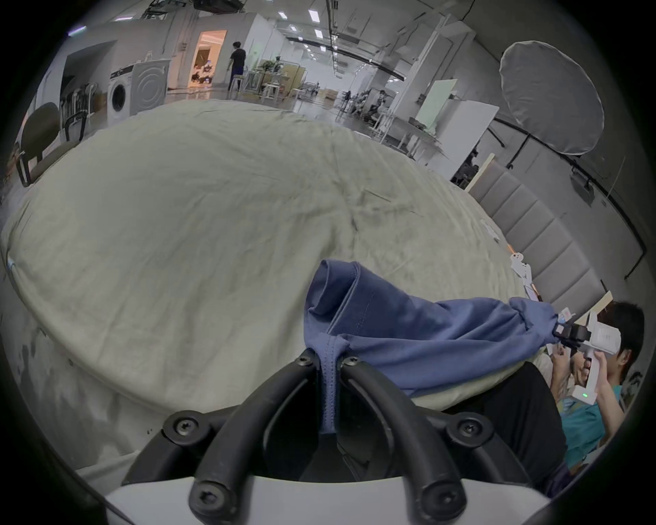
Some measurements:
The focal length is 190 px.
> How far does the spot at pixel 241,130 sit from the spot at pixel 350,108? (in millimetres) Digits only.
6930
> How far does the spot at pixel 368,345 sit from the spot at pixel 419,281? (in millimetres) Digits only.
158
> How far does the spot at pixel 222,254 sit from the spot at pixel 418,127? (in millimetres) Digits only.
4035
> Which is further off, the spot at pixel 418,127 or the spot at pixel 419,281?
spot at pixel 418,127
